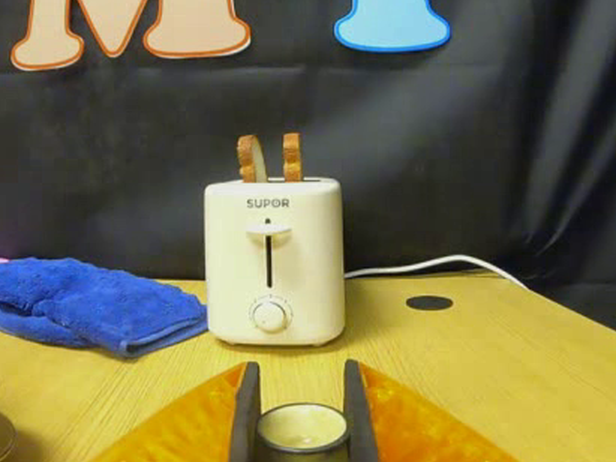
farther object (point column 308, row 338 | point column 505, row 152) ... point column 505, row 152
shallower of point column 146, row 294 and point column 282, row 0 ... point column 146, row 294
nearest to cam (point column 248, row 0|point column 96, row 356) ... point column 96, row 356
estimated depth of point column 594, row 92 ... 0.599 m
3D distance between point column 248, row 0 and point column 282, row 0 ... 0.051 m
